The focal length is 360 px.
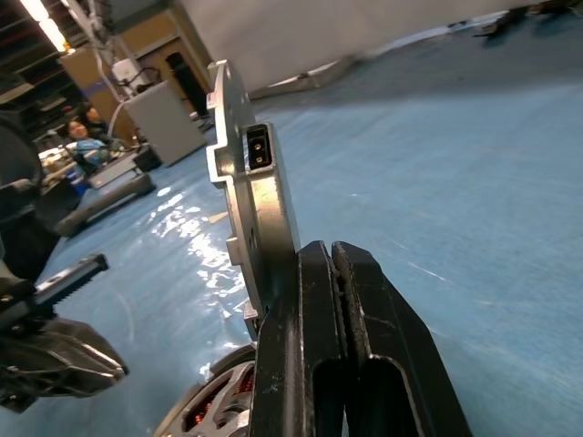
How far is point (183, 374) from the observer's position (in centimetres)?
20.9

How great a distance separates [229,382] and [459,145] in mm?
246

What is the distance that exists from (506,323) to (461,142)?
18.4 centimetres

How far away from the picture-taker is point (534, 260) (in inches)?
6.36

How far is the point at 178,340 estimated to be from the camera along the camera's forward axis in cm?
24.3

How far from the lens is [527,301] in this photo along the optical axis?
0.480 feet

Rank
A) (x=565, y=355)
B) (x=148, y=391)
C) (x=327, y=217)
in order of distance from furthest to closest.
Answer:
(x=327, y=217)
(x=148, y=391)
(x=565, y=355)

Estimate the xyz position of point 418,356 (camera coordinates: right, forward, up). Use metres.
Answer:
(0.022, 0.061, -0.023)

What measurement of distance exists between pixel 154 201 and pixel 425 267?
529 mm

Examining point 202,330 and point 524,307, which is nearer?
point 524,307

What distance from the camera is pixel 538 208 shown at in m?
0.187

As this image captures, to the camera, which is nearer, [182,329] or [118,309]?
[182,329]

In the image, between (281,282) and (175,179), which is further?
(175,179)

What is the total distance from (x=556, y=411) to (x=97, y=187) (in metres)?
1.102

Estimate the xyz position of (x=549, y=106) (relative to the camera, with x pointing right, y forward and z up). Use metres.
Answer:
(0.195, 0.266, 0.086)

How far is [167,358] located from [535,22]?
0.546m

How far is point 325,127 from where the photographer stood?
0.503 m

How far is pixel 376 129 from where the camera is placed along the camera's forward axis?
40.3cm

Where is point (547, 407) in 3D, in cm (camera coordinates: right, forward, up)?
(8.2, 11.3, -5.9)

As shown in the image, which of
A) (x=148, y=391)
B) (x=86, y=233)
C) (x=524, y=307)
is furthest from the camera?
(x=86, y=233)

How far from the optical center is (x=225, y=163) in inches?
3.61

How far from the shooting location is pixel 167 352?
0.236m

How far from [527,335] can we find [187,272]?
26.5 cm
